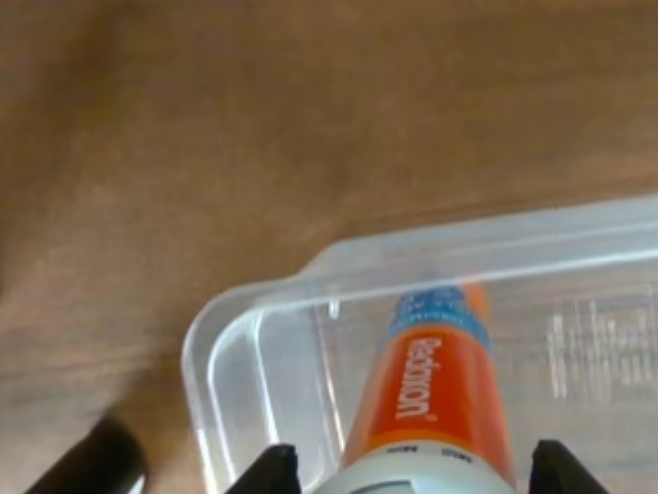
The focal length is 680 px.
Input: What is the distance between the camera and point x=59, y=34? No need to be exact. Reply in plain English.
Output: Maybe 0.27 m.
Input: Report the depth value at point x=475, y=367. No need to be exact. Reply in plain English.
Output: Estimated at 0.12 m.
Input: Range to point x=300, y=117? No need to be exact. Reply in plain English.
Output: I'd estimate 0.26 m.
Input: How much distance separates the camera from point x=269, y=117? No need to be exact. Reply in plain English.
Output: Looks like 0.26 m.
Input: Estimate depth: point x=240, y=182. No need to be exact. Reply in plain English.
Output: It's roughly 0.27 m from the lens.
Input: Report the depth value at point x=656, y=344. No need to be exact. Reply in plain English.
Output: Depth: 0.25 m.
Input: I need to know if point x=236, y=51 is closer than 0.1 m to the camera.
Output: no
